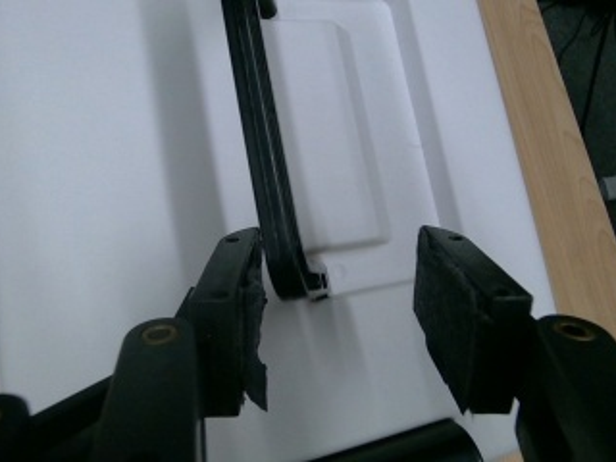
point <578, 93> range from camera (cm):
129.5
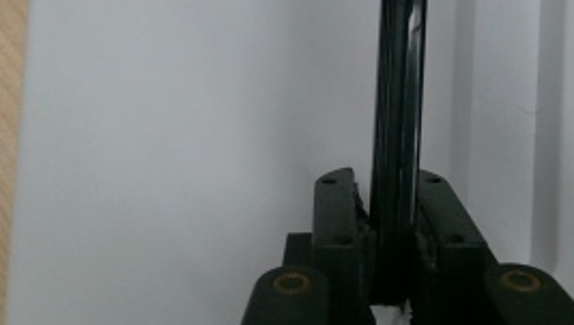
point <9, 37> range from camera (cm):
15.2
